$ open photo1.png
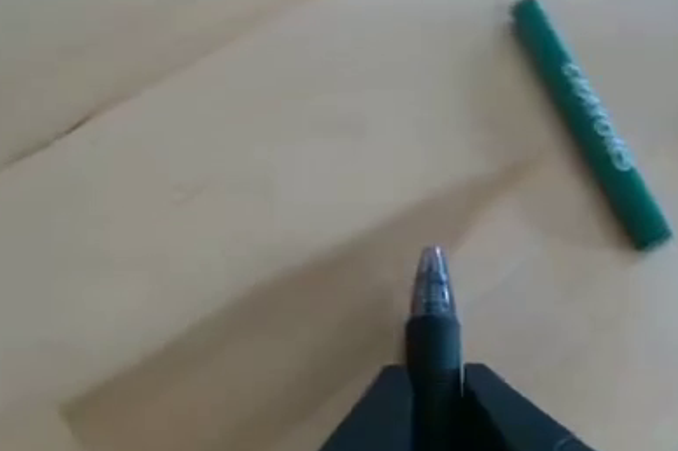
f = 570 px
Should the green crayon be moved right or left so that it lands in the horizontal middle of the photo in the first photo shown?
Left
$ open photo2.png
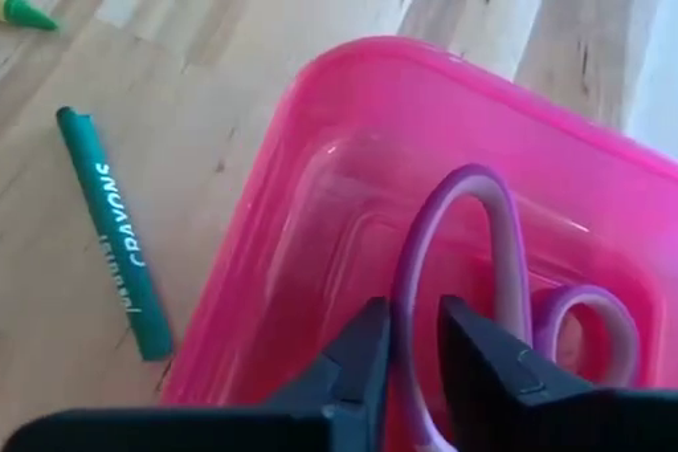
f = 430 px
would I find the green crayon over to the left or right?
Left
